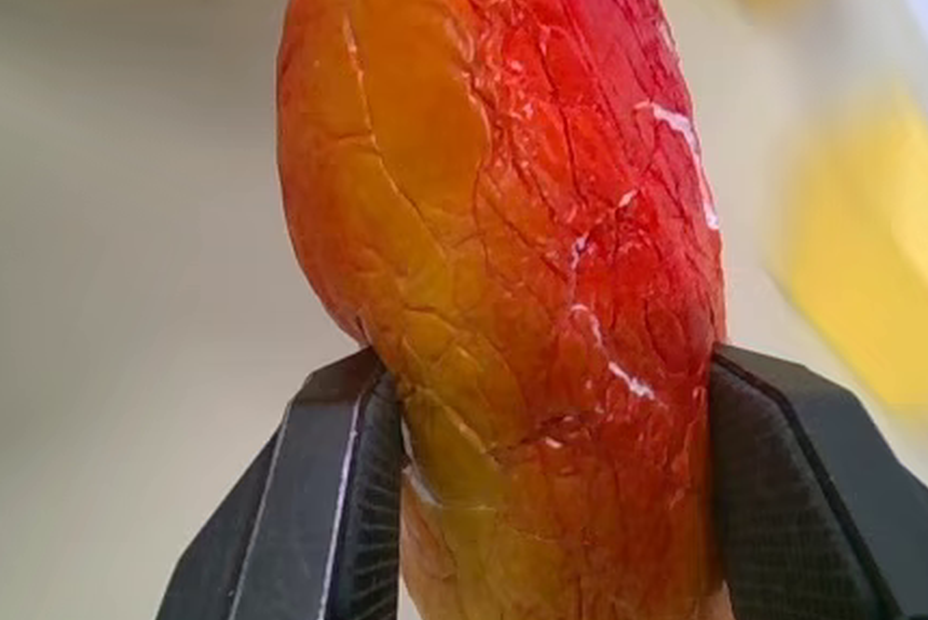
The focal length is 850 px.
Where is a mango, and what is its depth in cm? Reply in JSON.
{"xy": [510, 316], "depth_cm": 7.7}
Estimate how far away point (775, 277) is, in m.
0.354
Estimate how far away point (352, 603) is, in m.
0.061
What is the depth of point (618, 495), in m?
0.080
